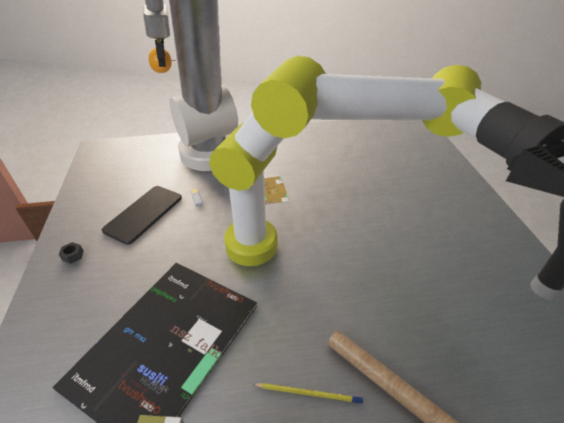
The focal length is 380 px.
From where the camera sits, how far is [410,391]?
1.544 ft

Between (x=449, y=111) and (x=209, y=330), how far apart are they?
45.1 centimetres

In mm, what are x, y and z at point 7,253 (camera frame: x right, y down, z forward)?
(-1305, 199, 1790)

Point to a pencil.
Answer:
(310,392)

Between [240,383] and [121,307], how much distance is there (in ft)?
0.75

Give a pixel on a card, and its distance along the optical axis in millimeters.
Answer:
(275, 190), 798 millimeters

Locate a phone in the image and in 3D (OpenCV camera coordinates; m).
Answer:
(141, 215), at (-0.273, 0.008, 0.731)

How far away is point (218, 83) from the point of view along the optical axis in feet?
2.46

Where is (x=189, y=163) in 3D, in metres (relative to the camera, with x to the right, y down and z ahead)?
(-0.206, -0.107, 0.841)

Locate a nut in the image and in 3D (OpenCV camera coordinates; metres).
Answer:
(67, 252), at (-0.379, 0.072, 0.665)

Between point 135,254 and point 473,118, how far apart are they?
57.2 centimetres

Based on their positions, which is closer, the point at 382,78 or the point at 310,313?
the point at 382,78

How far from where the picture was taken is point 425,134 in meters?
0.97

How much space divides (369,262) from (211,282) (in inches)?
10.76

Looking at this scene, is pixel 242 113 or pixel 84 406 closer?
pixel 84 406

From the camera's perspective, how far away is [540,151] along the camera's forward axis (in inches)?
15.25

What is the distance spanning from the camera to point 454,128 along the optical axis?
0.51 m

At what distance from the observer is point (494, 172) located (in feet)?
7.42

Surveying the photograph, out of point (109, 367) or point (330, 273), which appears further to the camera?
point (330, 273)

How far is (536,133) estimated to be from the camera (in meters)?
0.41

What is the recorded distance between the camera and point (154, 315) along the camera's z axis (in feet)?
1.86
